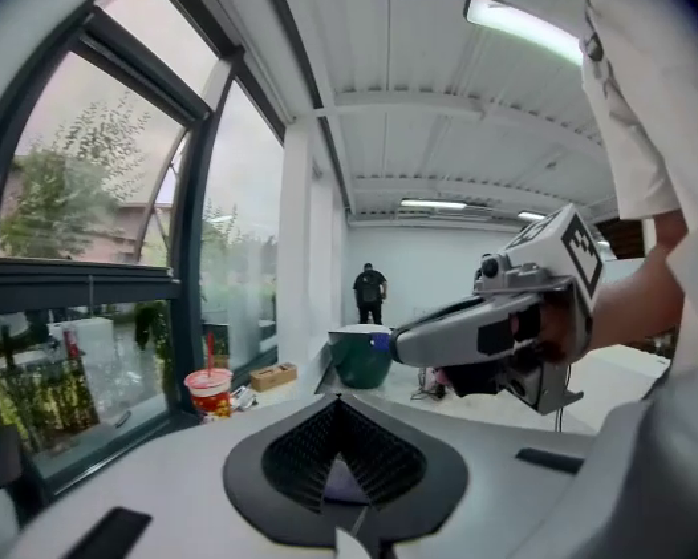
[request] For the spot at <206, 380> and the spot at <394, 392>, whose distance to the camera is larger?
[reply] The spot at <394, 392> is deeper.
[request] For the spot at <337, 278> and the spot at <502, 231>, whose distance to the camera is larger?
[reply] The spot at <502, 231> is deeper.
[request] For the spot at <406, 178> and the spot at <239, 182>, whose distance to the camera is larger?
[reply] The spot at <406, 178> is deeper.
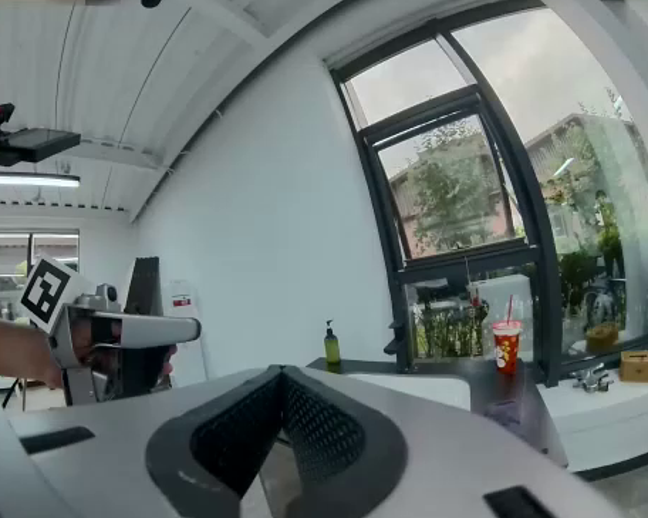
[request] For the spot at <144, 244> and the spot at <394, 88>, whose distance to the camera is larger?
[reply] The spot at <144, 244> is deeper.
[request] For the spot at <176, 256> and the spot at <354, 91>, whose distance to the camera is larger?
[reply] The spot at <176, 256> is deeper.
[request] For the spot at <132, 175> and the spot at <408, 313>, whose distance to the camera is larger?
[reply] The spot at <132, 175> is deeper.
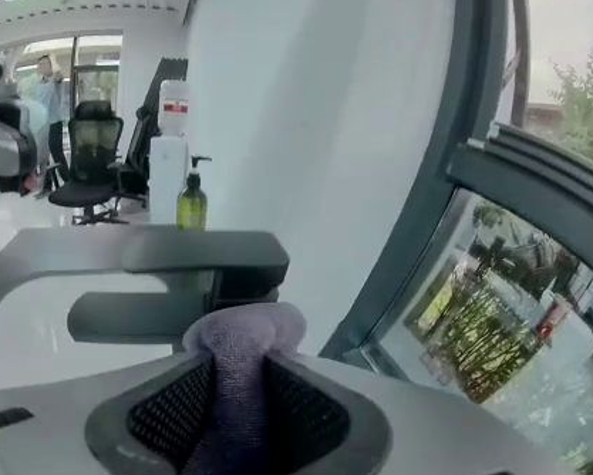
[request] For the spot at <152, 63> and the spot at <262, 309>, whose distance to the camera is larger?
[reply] The spot at <152, 63> is deeper.
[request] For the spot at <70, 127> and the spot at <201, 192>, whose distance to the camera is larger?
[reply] The spot at <70, 127> is deeper.
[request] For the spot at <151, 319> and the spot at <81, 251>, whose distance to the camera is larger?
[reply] The spot at <81, 251> is deeper.
